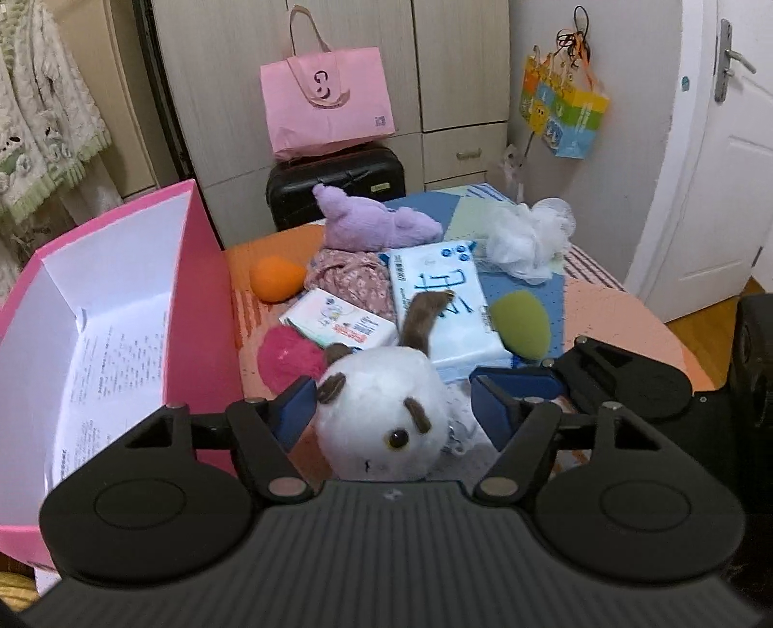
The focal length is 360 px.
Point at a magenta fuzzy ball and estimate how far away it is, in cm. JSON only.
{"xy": [285, 358], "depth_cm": 21.0}
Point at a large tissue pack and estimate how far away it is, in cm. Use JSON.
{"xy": [468, 334], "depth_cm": 24.1}
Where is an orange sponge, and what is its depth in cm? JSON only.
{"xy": [276, 278], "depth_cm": 28.6}
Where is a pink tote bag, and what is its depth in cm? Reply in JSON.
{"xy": [329, 111], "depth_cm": 79.3}
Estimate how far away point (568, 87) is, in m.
0.666
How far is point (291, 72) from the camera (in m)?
0.745
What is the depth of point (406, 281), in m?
0.271
